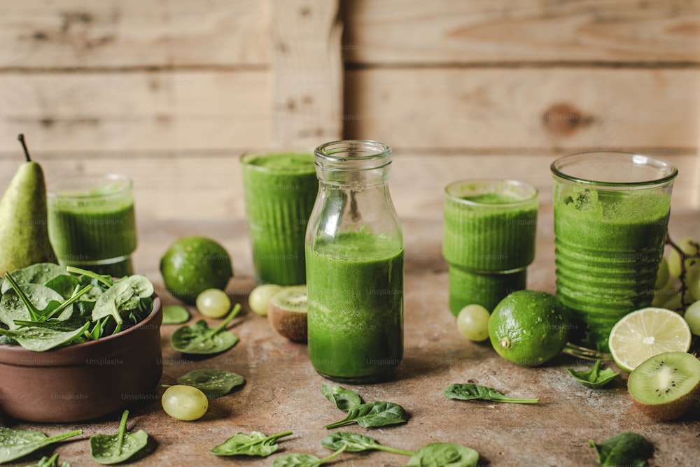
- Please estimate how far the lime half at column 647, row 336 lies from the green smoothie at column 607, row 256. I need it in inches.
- 2.3 in.
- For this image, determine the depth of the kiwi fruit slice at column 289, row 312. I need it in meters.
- 0.748 m.
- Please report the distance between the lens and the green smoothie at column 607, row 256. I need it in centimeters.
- 71.0 cm.
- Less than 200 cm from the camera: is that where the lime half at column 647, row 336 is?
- Yes.
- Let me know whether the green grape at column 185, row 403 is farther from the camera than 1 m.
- No.
